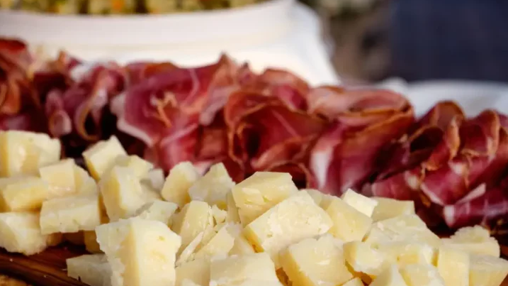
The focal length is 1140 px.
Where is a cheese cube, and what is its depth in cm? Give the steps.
Position in the image: (288, 224)
Edge pixels: (248, 240), (324, 211)
Apparent size = sqrt((324 - 248)**2 + (240 - 211)**2) = 81 px
Actual size ~ 2.6 cm
Distance from the camera = focal length * actual size / apparent size = 1140 * 2.6 / 81 = 36.6 cm
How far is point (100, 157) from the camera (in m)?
0.438
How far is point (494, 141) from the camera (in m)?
0.438
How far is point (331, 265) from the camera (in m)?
0.354
